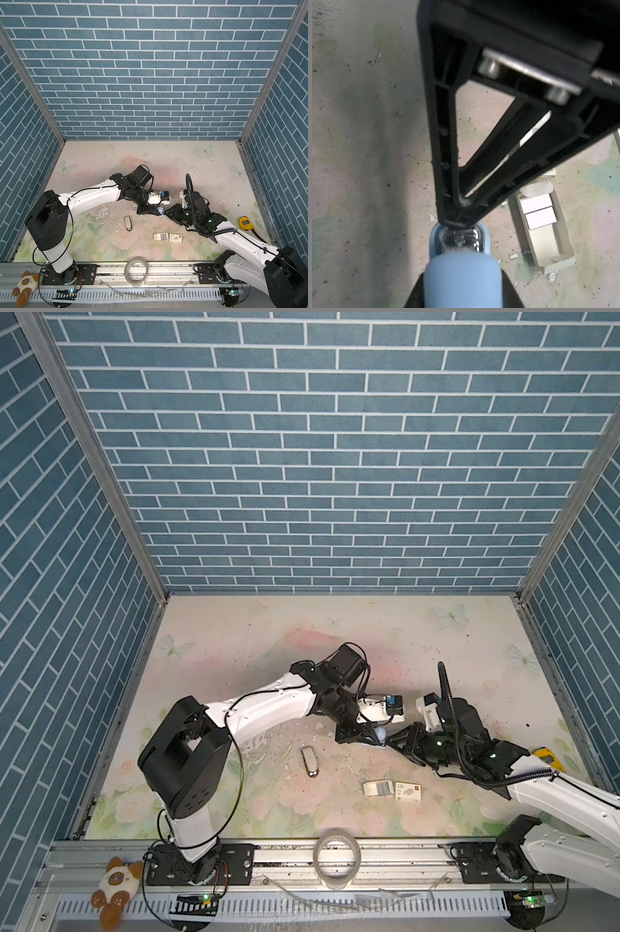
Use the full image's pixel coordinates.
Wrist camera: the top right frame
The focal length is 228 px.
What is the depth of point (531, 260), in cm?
19.2
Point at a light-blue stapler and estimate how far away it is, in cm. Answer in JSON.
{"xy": [461, 290], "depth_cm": 7.2}
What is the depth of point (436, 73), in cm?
6.0
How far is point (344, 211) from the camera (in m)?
0.188
